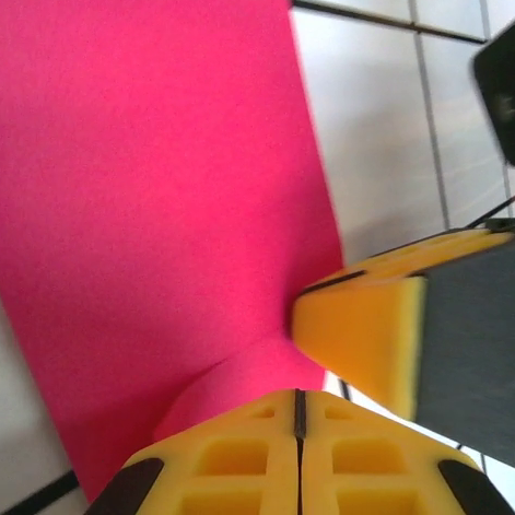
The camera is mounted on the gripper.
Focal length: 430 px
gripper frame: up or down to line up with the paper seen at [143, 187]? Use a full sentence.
In the tool frame, pointing straight at the paper seen at [143, 187] requires the gripper to move up.
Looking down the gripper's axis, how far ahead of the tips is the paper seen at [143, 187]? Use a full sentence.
The forward distance from the fingertips along the tool axis to the paper seen at [143, 187] is 0.024 meters.
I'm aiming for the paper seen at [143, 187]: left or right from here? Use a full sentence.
To line up with the paper seen at [143, 187], the gripper must shift left.
